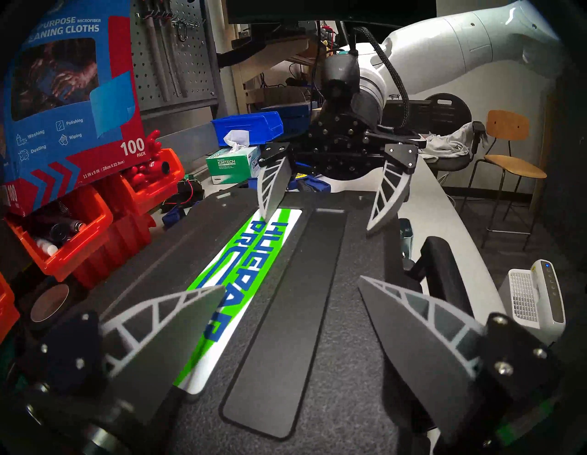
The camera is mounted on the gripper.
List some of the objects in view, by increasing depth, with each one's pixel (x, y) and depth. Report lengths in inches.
orange plastic bin: [84, 204], 9.0 in
orange plastic bin: [122, 199], 10.8 in
green tissue box: [225, 166], 22.9 in
blue plastic bin: [263, 127], 23.5 in
white plastic bag: [237, 139], 24.4 in
black office chair: [448, 112], 60.5 in

